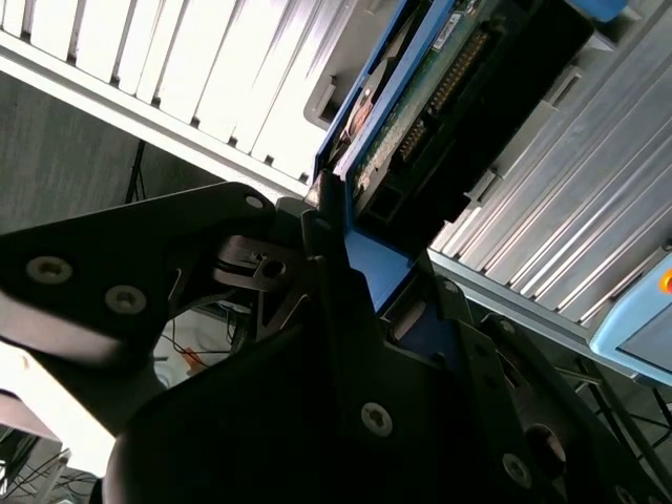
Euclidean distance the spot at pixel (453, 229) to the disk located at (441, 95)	0.367m
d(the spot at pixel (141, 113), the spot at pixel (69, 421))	0.396m
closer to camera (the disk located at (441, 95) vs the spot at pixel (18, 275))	The spot at pixel (18, 275)
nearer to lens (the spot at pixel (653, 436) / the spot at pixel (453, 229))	The spot at pixel (453, 229)
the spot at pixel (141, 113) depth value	0.399m
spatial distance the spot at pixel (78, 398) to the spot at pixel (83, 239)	0.028m
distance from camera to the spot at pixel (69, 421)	0.065m
